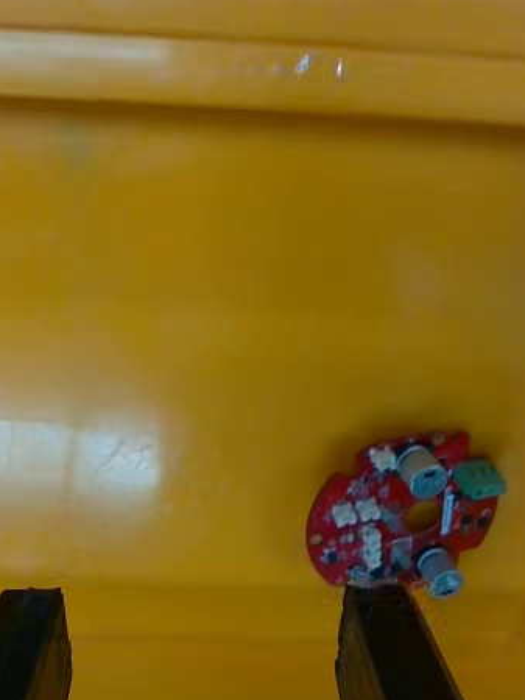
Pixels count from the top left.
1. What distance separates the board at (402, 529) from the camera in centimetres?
28.3 cm
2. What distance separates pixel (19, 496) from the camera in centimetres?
27.4 cm
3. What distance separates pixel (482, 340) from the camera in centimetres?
25.4 cm
